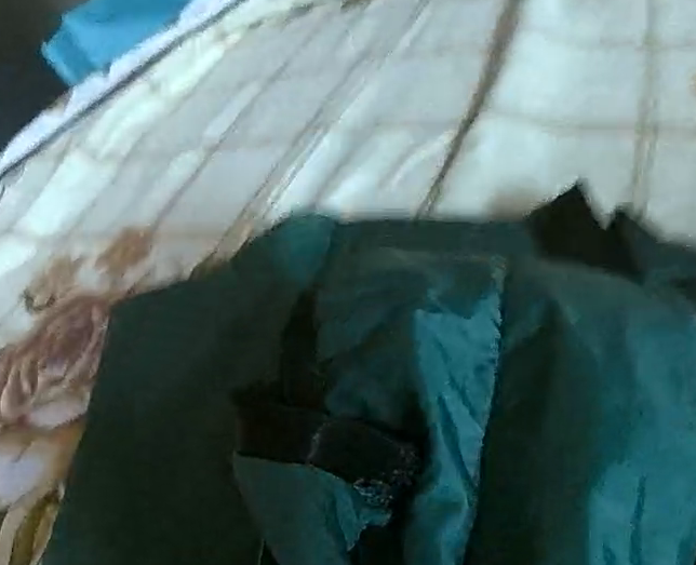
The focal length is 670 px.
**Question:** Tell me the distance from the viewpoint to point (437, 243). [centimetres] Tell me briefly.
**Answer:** Roughly 25.9 cm.

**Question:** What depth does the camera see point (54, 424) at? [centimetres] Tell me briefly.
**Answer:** Close to 34.2 cm.

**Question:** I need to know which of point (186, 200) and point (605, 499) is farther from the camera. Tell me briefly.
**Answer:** Point (186, 200), I'd say.

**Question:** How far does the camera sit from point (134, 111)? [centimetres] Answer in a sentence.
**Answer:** I'd estimate 58.5 cm.

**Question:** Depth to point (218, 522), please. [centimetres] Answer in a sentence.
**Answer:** Its depth is about 18.8 cm.

